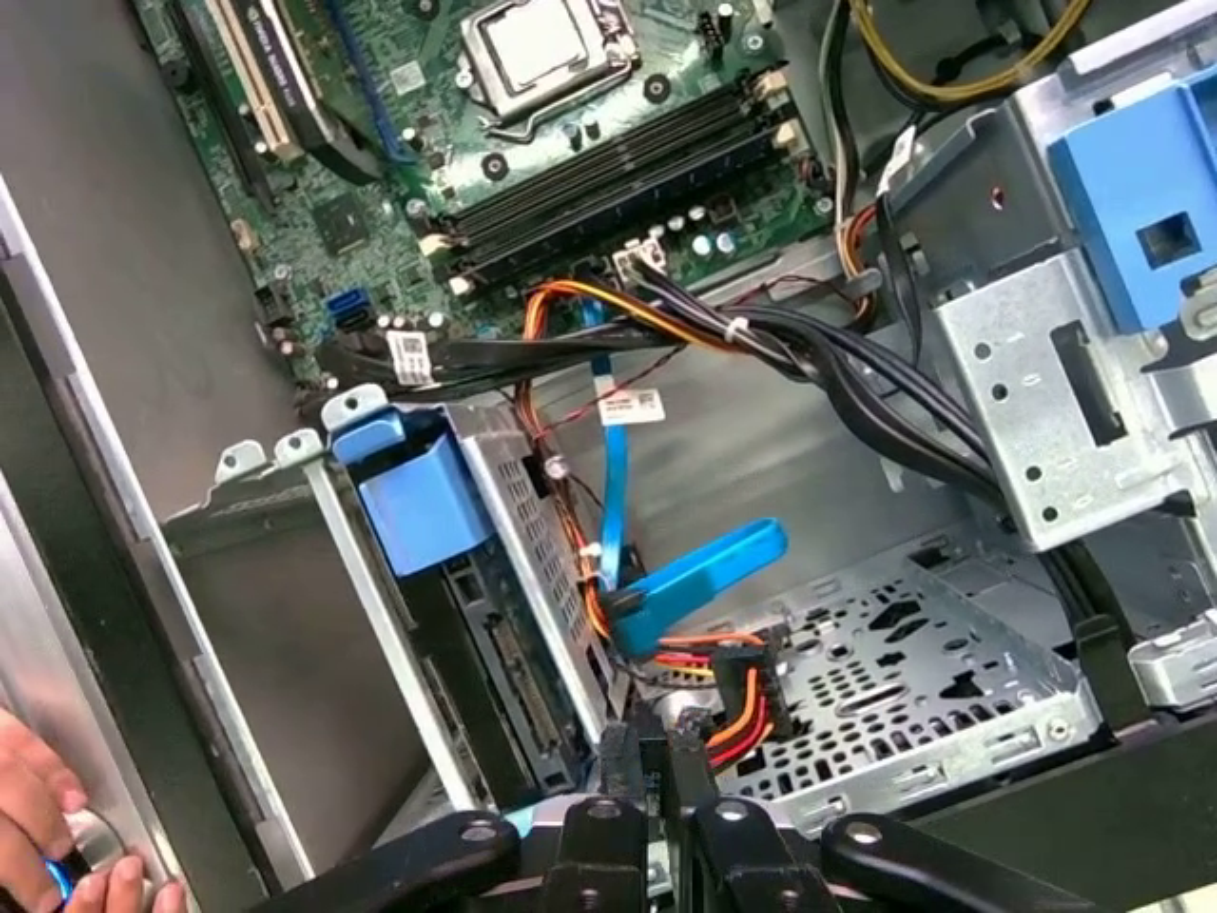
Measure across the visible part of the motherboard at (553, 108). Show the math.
Physical size ≈ 25.2 cm
Opposite edges: (219, 196), (782, 48)
Apparent size = √((782 - 219)² + (196 - 48)²) = 582 px
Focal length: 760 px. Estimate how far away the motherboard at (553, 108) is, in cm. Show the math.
Depth = focal length × physical size / apparent size = 760 × 25.2 / 582 = 32.9 cm
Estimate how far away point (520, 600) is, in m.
0.203
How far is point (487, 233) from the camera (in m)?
0.314
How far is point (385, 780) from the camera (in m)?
0.271
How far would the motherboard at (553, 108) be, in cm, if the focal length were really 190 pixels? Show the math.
Depth = focal length × physical size / apparent size = 190 × 25.2 / 582 = 8.2 cm
